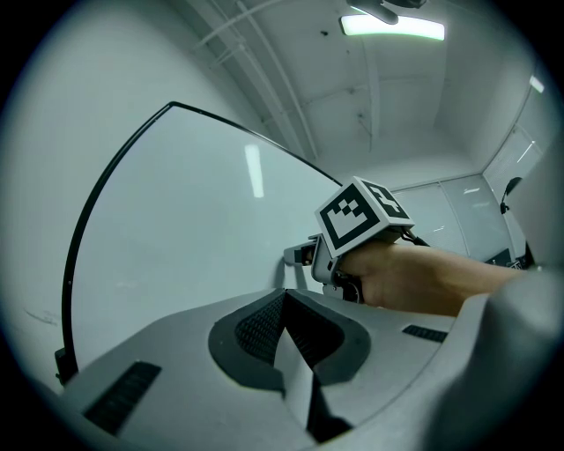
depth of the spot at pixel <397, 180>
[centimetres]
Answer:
The spot at pixel <397, 180> sits about 164.1 cm away.
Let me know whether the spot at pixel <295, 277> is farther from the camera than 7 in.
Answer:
yep
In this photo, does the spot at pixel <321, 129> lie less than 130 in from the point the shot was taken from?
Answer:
yep
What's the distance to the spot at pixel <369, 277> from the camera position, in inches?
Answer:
4.5 in or so.
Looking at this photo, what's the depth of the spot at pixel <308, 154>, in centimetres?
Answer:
238.1 cm or so.
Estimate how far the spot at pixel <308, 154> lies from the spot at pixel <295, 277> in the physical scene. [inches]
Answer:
About 103.2 in, straight-line.
